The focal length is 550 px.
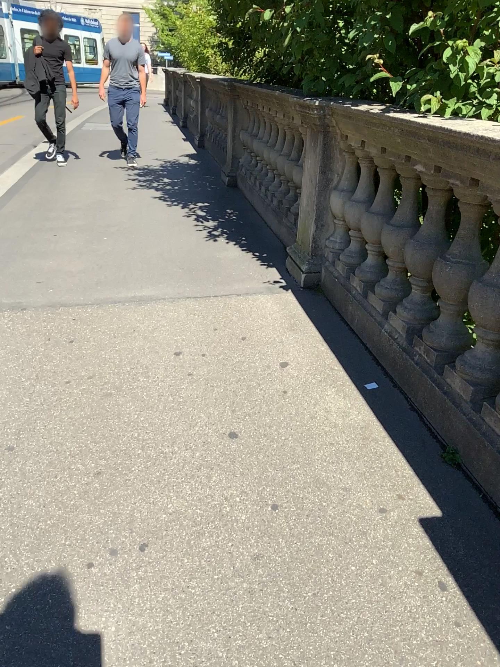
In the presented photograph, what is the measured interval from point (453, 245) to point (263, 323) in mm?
1149

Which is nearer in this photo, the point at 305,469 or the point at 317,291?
the point at 305,469

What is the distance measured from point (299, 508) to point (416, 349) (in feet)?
2.93

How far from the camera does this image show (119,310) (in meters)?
3.09

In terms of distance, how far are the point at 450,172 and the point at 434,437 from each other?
962 mm

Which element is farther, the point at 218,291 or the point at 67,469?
the point at 218,291

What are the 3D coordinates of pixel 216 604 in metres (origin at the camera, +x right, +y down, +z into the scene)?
(-0.09, 0.70, 1.41)

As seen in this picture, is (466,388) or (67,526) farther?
(466,388)

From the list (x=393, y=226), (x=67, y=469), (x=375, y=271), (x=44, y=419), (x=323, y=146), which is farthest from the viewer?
(x=323, y=146)

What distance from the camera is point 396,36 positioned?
273cm

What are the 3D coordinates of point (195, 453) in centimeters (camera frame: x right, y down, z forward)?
(-20, 43, 197)

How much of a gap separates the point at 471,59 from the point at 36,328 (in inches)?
90.8

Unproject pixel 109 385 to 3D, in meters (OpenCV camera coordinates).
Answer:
(-0.60, 0.23, 2.36)

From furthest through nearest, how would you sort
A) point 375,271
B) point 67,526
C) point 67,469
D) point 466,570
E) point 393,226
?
1. point 375,271
2. point 393,226
3. point 67,469
4. point 67,526
5. point 466,570

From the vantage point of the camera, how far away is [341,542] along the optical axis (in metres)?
1.61

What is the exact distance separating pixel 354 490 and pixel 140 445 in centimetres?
76

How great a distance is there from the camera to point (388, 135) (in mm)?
2295

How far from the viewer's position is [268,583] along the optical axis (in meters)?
1.48

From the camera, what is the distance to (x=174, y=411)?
7.22ft

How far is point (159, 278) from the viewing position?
139 inches

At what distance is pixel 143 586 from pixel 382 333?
59.8 inches

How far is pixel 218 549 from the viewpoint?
157 cm

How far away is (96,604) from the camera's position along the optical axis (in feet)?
4.62
